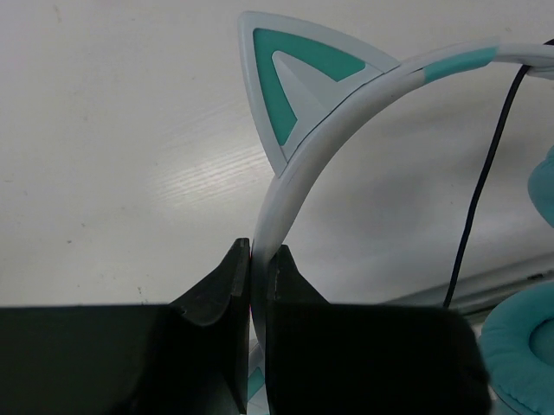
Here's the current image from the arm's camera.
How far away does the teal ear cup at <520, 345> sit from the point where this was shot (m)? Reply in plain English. Measured from the camera, the teal ear cup at <520, 345> is 0.15 metres away.
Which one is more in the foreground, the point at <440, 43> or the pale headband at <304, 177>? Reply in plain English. From the camera's viewpoint, the closer of the point at <440, 43> and the pale headband at <304, 177> is the pale headband at <304, 177>.
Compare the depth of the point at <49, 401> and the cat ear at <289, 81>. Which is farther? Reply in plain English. Comparing the cat ear at <289, 81> and the point at <49, 401>, the more distant object is the cat ear at <289, 81>.
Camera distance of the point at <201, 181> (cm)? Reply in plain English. In this image, the depth of the point at <201, 181> is roughly 33 centimetres.
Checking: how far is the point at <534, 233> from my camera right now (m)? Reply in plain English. The distance from the camera to the point at <534, 233> is 0.30 metres.
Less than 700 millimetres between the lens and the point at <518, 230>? yes
